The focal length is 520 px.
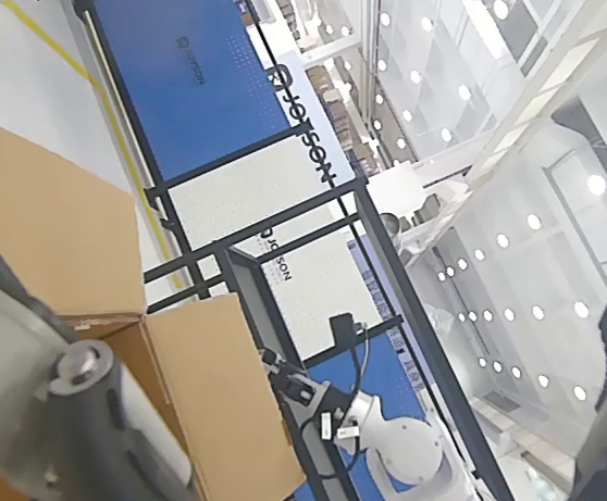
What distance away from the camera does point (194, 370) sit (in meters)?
0.55

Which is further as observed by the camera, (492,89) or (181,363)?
(492,89)

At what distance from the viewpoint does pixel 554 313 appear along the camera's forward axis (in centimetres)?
653.7

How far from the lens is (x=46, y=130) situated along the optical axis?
2.38m

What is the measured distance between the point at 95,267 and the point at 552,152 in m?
6.62

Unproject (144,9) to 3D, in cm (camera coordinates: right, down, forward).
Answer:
(-106.2, -160.8, 352.2)

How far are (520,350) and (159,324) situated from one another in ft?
24.52

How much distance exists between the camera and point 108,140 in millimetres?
3112

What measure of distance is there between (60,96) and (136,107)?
78.2cm

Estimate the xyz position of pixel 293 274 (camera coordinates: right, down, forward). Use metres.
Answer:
(-0.059, 0.147, 3.303)

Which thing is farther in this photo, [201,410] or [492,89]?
[492,89]

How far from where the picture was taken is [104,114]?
3.26 metres

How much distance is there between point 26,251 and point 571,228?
6.66 m

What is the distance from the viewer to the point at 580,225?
19.425 ft

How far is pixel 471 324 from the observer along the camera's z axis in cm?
729.2

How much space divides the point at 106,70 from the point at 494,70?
4254 mm

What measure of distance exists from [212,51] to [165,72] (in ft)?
1.08

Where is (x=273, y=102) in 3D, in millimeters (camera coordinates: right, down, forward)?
(-191, -943, 3336)

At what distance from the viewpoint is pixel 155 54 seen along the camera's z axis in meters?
3.47

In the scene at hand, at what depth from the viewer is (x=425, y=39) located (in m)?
6.16
